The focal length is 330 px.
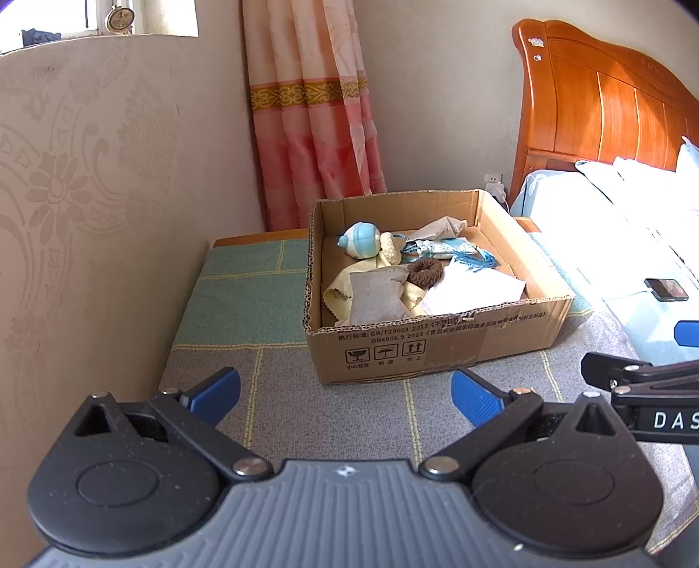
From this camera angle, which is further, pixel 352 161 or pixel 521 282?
pixel 352 161

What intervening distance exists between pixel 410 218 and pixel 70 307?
0.43 meters

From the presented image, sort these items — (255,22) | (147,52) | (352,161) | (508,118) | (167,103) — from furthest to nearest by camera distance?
(508,118) → (352,161) → (255,22) → (167,103) → (147,52)

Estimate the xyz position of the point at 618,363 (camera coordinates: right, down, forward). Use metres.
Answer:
(0.135, 0.035, 0.116)

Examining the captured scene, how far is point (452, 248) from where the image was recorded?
393 millimetres

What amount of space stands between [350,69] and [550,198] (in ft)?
2.45

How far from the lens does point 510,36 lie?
0.83 metres

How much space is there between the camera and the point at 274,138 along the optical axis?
749 mm

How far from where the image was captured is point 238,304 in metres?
0.39

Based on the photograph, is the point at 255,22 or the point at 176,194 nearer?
the point at 176,194

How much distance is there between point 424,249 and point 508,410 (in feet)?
1.09

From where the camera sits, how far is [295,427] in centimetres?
27.0

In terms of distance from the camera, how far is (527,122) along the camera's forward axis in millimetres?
930

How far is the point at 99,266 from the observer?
243 mm

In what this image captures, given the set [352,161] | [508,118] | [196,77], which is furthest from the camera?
[508,118]

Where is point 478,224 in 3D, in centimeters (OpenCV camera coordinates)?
(20.5, -10.7, 47.1)

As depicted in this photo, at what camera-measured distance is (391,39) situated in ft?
2.92

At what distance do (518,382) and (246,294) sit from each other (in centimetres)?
33.6

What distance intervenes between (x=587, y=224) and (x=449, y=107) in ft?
2.23

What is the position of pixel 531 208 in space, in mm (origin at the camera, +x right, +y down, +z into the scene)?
(676, -311, 1025)

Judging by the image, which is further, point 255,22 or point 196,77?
point 255,22

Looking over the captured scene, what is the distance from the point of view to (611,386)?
0.390 ft

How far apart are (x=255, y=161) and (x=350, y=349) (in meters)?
0.71
